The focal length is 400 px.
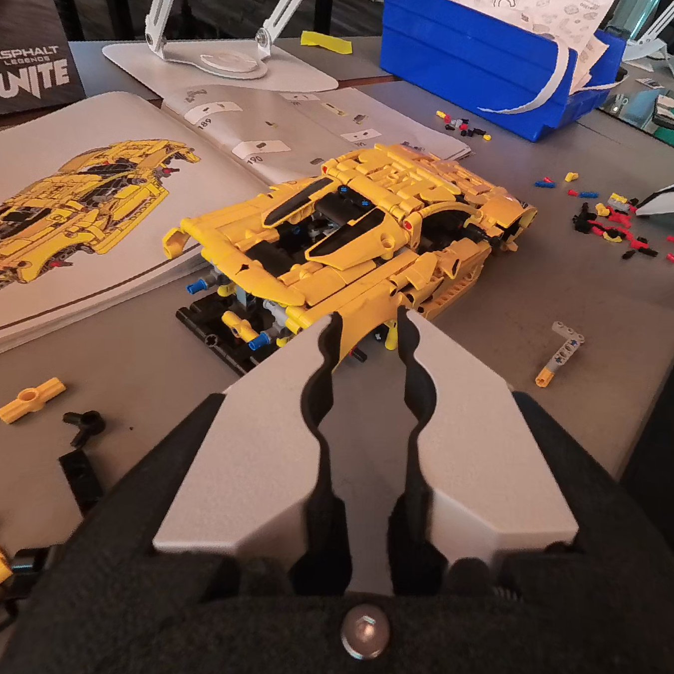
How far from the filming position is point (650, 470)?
0.616 ft

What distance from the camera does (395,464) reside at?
19.0cm

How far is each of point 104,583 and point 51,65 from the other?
430 mm

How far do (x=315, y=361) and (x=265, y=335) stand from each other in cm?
9.5

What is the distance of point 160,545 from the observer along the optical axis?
0.212 ft

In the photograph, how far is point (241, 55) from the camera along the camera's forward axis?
50.9 cm

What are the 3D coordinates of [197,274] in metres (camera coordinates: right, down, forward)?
(-0.085, -0.038, 0.260)

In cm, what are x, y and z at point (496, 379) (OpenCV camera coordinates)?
(3.9, 1.1, 9.5)

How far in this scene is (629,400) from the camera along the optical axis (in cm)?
23.6

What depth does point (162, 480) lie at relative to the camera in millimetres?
75

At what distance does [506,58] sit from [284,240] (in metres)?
0.446

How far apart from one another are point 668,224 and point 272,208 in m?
0.441

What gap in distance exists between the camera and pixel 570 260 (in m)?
0.334

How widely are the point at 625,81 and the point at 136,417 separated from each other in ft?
3.859

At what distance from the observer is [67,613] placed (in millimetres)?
57

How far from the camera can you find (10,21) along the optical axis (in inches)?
12.69

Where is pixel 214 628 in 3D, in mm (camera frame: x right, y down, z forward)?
(-15, 36, 50)

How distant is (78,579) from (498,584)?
0.205 ft
